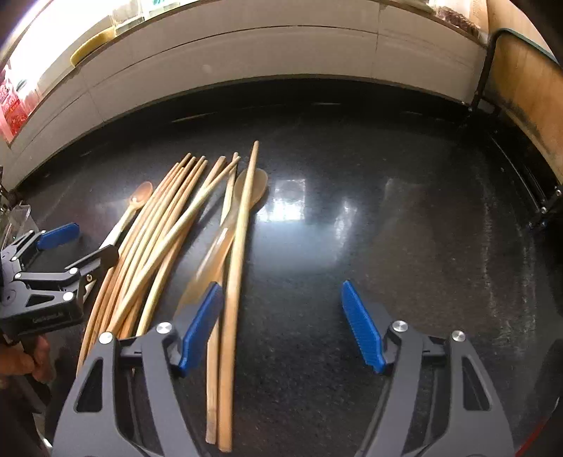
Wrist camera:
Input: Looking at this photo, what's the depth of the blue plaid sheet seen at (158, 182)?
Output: There isn't a blue plaid sheet in this view.
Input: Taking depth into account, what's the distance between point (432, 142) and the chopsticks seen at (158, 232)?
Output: 316 mm.
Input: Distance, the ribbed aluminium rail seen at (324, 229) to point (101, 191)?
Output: I don't see any ribbed aluminium rail in this image.
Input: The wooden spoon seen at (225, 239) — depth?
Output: 141 mm.
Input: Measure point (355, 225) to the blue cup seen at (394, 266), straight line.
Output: I don't see any blue cup in this image.
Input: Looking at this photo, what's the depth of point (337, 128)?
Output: 219 mm.
